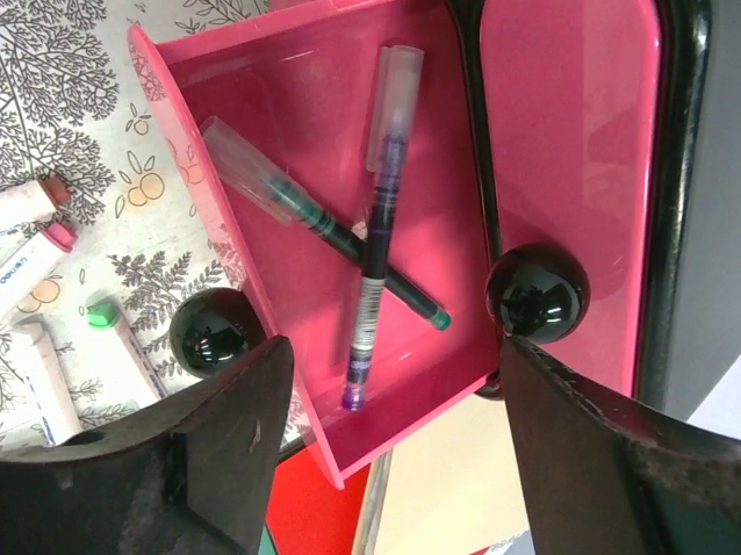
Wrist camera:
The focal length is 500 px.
<question>Give the along-axis distance from the fingertip plane to the pen seen at (402, 62). Answer in centimeters. Roughly is fine. Leave out the unit.</question>
<answer>8</answer>
